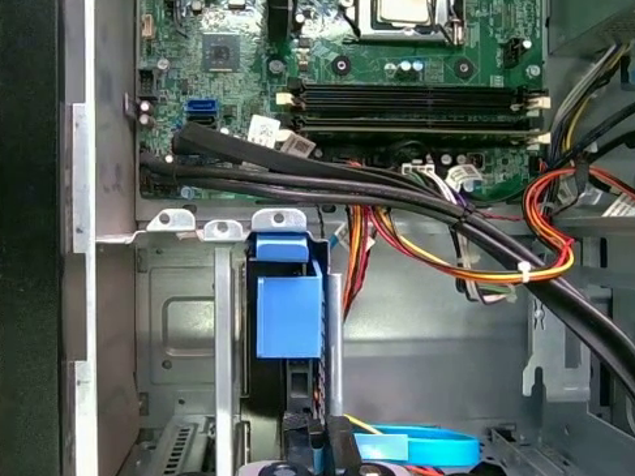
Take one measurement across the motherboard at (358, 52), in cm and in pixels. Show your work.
True size ≈ 24.4 cm
Edges: (140, 52), (541, 52)
Size in the image = 541 − 140 = 401 px
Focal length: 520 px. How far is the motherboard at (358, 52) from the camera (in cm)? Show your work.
Distance from the camera = focal length × true size / size in the image = 520 × 24.4 / 401 = 31.6 cm
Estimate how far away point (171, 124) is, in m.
0.304
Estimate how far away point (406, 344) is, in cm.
32.8
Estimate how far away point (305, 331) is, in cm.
16.6
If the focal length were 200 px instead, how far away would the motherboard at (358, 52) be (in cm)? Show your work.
Distance from the camera = focal length × true size / size in the image = 200 × 24.4 / 401 = 12.2 cm
